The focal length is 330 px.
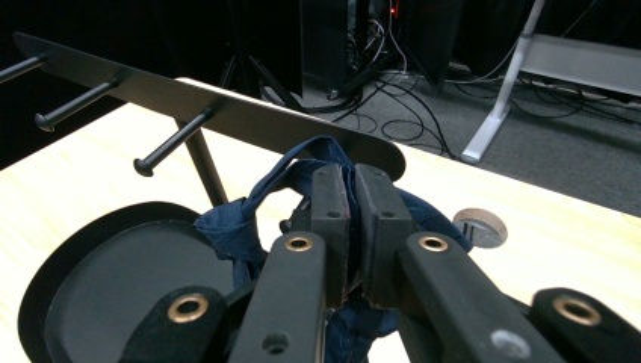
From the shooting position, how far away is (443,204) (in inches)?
13.40

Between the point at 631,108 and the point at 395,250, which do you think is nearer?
the point at 395,250

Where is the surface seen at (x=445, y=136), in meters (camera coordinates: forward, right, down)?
(1.451, 0.554, -0.196)

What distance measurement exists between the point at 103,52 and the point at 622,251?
1338 mm

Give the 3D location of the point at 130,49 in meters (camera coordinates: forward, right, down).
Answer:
(1.126, -0.653, -0.456)

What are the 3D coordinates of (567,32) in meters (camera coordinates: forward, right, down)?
(1.392, 1.057, -0.635)

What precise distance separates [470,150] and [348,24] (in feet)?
2.598

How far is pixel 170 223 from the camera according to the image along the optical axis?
0.342m

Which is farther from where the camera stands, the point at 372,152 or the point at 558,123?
the point at 558,123

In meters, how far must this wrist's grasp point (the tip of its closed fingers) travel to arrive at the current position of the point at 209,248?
0.241

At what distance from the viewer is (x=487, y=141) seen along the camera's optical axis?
135.8 centimetres

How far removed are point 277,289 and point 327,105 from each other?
5.454 ft

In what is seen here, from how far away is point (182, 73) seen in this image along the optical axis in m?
1.325

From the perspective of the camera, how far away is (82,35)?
3.253 ft

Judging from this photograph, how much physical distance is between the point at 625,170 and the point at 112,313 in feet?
5.428

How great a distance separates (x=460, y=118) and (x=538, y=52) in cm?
39.4

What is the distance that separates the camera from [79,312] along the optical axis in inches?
11.01

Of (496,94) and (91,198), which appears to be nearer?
(91,198)

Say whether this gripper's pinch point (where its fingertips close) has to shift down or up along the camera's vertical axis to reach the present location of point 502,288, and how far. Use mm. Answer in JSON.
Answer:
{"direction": "down", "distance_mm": 82}

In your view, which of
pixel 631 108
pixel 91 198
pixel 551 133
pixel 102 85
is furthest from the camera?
pixel 631 108

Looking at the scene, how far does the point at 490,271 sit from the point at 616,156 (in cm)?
145.5

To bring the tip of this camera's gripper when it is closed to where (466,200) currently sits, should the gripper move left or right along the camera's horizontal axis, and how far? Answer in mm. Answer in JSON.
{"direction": "right", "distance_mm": 144}

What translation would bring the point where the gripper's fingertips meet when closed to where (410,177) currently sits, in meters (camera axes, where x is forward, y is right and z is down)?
(0.261, 0.094, -0.011)

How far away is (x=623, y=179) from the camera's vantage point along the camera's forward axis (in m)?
1.209

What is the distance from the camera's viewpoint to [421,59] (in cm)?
161.9

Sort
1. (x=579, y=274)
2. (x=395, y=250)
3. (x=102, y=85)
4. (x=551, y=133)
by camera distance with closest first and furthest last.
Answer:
(x=395, y=250) < (x=102, y=85) < (x=579, y=274) < (x=551, y=133)

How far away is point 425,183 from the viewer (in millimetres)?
364
